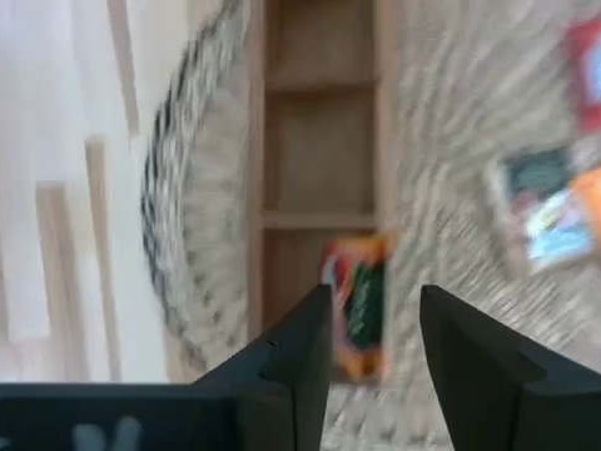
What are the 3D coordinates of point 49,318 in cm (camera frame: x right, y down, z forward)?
(-18.3, 6.8, 31.3)

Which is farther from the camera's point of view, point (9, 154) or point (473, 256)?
point (9, 154)

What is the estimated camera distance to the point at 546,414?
0.05 meters

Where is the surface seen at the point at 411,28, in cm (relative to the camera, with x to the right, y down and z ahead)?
(7.2, -12.8, 25.6)

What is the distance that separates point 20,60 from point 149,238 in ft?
0.55

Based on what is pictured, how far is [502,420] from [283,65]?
0.763 feet

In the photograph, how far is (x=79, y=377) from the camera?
308mm

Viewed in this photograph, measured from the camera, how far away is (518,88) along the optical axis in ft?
0.80

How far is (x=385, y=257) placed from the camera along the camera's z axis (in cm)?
20.1

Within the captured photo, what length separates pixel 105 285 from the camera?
304 millimetres

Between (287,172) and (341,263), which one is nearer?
(341,263)

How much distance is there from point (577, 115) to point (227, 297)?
0.26m

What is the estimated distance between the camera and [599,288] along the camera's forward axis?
233mm

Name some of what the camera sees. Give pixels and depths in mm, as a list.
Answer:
- sachet [356, 307]: 203 mm

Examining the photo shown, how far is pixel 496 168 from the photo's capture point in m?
0.24

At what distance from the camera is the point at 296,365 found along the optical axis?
0.06 meters

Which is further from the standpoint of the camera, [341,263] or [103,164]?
[103,164]

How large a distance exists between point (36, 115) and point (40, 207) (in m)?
0.07
